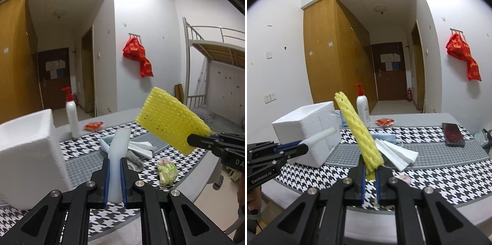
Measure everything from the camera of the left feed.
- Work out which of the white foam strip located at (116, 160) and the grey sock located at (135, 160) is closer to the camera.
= white foam strip
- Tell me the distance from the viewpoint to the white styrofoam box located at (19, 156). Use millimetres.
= 113
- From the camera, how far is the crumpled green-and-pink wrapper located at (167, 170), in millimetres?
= 247
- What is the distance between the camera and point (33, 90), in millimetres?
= 1914
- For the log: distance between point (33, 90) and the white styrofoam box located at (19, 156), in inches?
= 104.1
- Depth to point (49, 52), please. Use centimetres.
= 264.7
